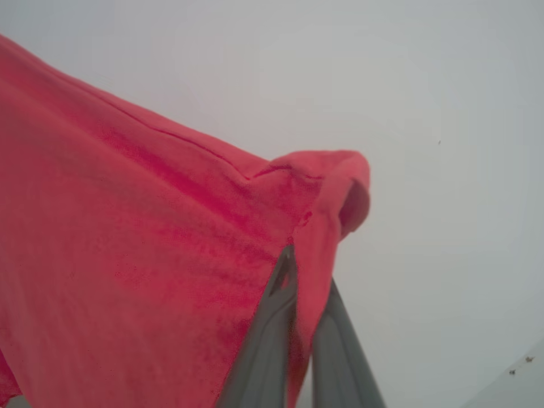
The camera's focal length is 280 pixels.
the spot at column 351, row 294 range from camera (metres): 0.345
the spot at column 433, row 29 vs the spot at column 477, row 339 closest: spot at column 433, row 29
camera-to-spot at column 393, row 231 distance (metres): 0.348
